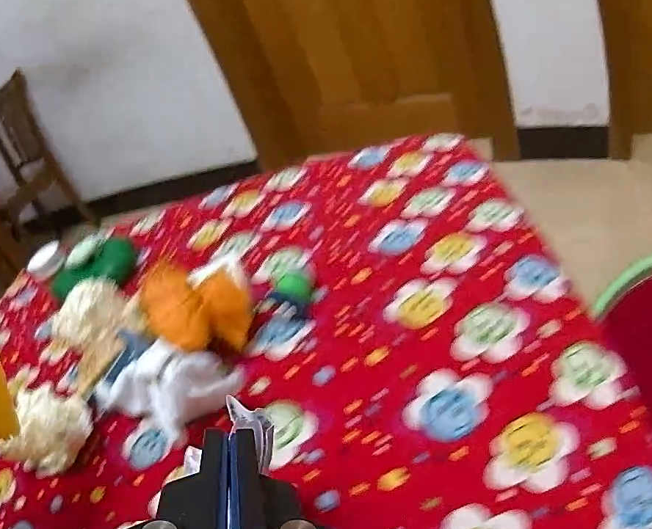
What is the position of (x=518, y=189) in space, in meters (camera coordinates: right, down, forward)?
(0.624, -0.251, 1.360)

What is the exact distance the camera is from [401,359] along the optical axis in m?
0.232

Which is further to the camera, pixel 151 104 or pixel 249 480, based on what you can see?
pixel 151 104

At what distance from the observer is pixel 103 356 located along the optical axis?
25.4 centimetres

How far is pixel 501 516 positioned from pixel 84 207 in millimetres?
2271

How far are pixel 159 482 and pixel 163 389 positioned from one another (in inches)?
1.95

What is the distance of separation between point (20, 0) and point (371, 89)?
5.057 ft

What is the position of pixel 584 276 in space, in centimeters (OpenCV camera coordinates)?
(65.1, 0.9, 100.5)

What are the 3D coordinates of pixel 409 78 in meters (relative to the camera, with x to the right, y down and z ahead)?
(0.339, -0.706, 1.608)

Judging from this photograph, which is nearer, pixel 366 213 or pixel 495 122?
pixel 366 213

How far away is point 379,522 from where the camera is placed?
0.164 metres

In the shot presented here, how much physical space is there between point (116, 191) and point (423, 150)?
1.951 meters

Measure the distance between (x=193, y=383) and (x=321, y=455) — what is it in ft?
0.232

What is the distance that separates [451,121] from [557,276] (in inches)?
61.46

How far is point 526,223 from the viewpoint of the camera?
0.967 feet

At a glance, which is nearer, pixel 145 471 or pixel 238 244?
pixel 145 471

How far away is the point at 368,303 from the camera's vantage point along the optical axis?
274 millimetres

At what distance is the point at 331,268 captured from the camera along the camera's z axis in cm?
31.4

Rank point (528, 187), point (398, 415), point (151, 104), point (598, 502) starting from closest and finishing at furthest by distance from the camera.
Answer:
point (598, 502) → point (398, 415) → point (528, 187) → point (151, 104)

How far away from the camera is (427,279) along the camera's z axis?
10.86 inches

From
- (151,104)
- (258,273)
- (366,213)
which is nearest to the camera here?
(258,273)

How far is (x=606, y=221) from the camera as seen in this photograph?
1.136 meters

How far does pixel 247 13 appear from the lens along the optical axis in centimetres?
155.9
